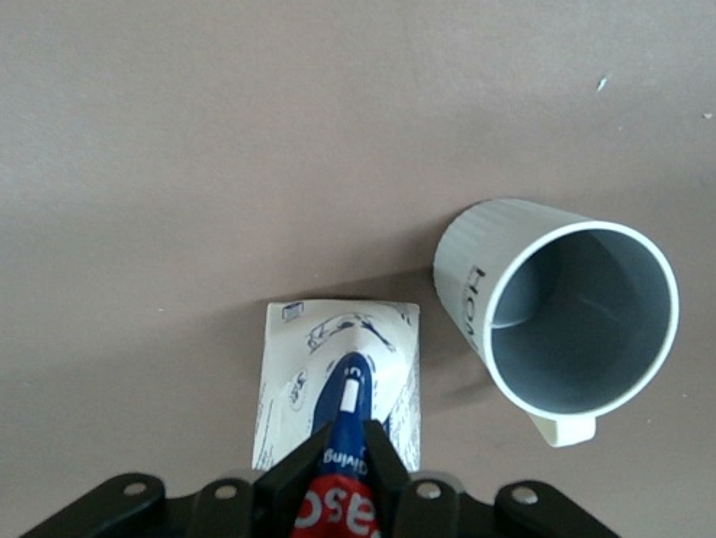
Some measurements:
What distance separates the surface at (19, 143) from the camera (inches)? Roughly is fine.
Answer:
11 in
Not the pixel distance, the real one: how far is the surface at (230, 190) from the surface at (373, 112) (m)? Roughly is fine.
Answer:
0.08 m
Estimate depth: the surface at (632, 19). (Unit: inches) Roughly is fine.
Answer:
11 in
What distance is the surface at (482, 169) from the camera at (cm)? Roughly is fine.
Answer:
29 cm
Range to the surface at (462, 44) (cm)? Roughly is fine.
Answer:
28 cm
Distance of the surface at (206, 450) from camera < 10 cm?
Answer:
nope
